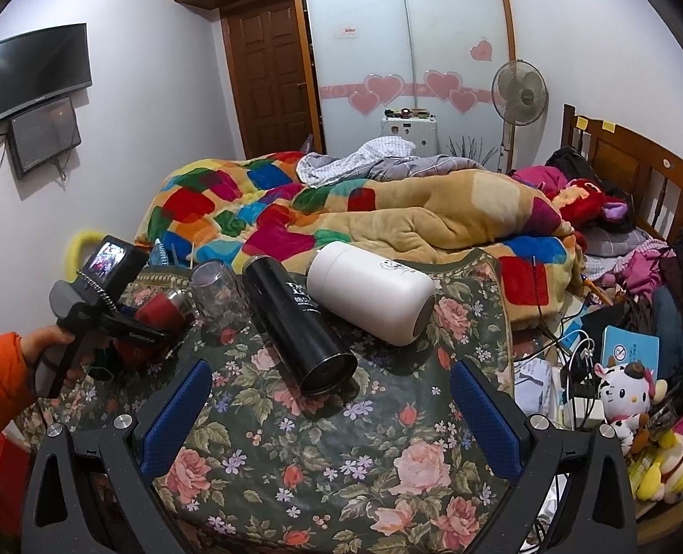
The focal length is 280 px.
> Say the depth of the white cup @ (374, 291).
[A] 28.3 cm
[B] 13.2 cm
A
> I want to know how far the point at (332, 89) is from the black cup @ (298, 325).
[A] 207.6 cm
[B] 418.2 cm
A
> What margin of depth does the colourful blanket @ (336, 218) have over the point at (544, 397)?
[A] 78.3 cm
[B] 36.4 cm
[C] 114.8 cm
[D] 53.4 cm
B
> Give me the depth of the black cup @ (298, 325).
[A] 27.4 cm
[B] 44.9 cm
A
> Could you work out the distance between the point at (544, 397) and the red cup @ (160, 313)?
[A] 62.3 cm
[B] 117.3 cm
A
> Would you say the red cup @ (160, 313) or the point at (362, 166) is farther from the camera?
[A] the red cup @ (160, 313)
[B] the point at (362, 166)
B
> So how much further back is the point at (231, 121) than the point at (332, 89), then?
[A] 183.1 cm
[B] 289.9 cm
[C] 73.1 cm
[D] 115.7 cm
C
> Please tell me the depth of the point at (251, 108) as seen from the camera.
[A] 76.2 cm
[B] 240.4 cm
[C] 426.9 cm
[D] 135.3 cm
B
